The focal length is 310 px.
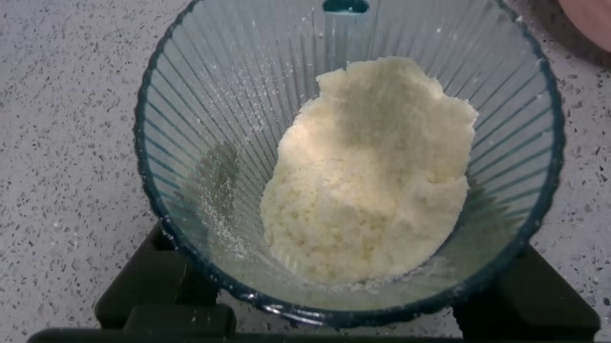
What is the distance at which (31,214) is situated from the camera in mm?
198

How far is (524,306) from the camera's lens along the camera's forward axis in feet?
0.221

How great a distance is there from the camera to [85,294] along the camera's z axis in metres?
0.177

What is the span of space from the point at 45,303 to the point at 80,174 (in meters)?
0.079

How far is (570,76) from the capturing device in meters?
0.170

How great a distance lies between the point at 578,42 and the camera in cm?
17.4

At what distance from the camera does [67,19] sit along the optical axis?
24.9 cm

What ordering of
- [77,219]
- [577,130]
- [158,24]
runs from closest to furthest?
[577,130] → [77,219] → [158,24]

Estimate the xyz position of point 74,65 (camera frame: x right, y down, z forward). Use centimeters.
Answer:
(-17.1, -8.0, 23.2)

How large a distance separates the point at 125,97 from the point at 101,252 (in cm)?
10.5

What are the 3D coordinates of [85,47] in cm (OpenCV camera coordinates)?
(-16.6, -9.5, 23.6)

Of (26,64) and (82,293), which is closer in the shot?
(82,293)

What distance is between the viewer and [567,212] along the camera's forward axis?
0.150 metres

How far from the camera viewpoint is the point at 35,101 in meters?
0.227

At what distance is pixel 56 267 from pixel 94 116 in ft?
0.331

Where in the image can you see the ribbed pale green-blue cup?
[220,114]

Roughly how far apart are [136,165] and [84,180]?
0.122 ft

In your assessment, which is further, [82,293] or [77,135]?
[77,135]
